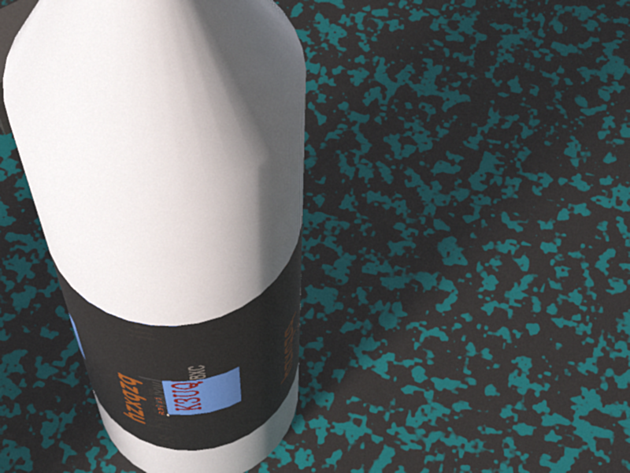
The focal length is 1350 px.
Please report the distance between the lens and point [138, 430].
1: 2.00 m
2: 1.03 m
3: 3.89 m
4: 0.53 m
4

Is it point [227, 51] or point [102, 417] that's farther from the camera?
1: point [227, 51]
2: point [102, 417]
2

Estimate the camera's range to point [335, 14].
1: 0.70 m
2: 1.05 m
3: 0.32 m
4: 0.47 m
1

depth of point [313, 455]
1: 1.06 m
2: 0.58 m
2

